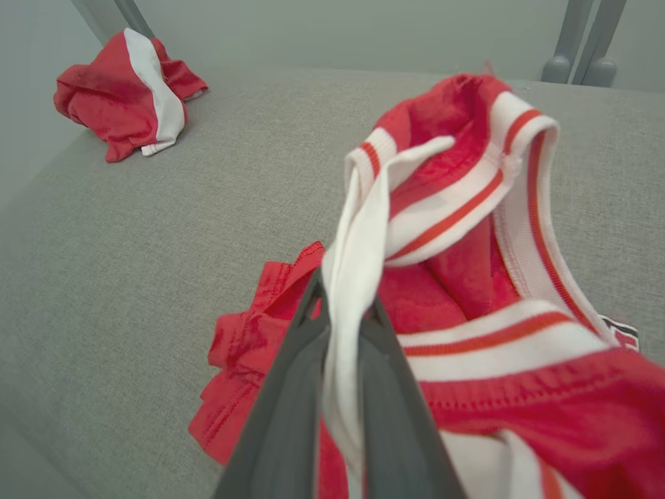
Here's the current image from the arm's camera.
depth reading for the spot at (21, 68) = 26.1 in
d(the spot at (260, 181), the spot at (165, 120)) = 6.0 in
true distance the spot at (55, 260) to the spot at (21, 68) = 24.6 in
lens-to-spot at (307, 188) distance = 12.0 in
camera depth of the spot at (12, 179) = 27.2 in
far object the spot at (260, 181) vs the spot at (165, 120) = the spot at (165, 120)
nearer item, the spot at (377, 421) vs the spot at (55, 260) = the spot at (377, 421)
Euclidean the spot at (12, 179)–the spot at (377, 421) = 37.4 in
